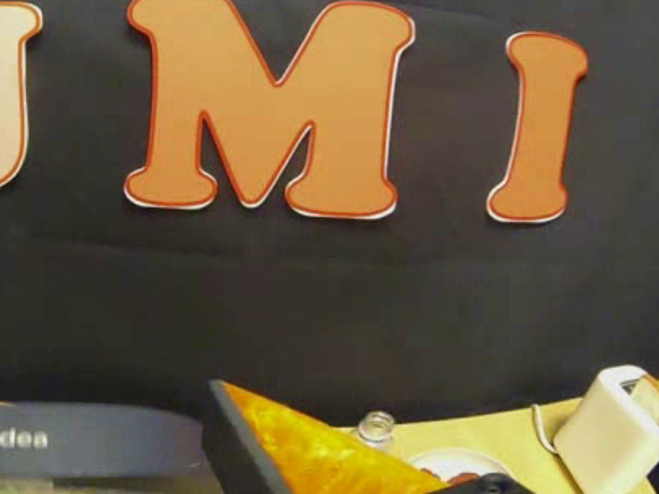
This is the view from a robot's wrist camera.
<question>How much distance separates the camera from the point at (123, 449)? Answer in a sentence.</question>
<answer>The estimated depth of the point at (123, 449) from the camera is 18.4 centimetres.</answer>
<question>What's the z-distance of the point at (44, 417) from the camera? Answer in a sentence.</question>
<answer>By my estimate, the point at (44, 417) is 17.5 centimetres from the camera.</answer>
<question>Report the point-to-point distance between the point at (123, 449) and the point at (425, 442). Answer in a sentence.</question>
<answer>The point at (123, 449) and the point at (425, 442) are 70.1 centimetres apart.</answer>
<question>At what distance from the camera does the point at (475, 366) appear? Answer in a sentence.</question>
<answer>The distance between the lens and the point at (475, 366) is 78.2 centimetres.</answer>
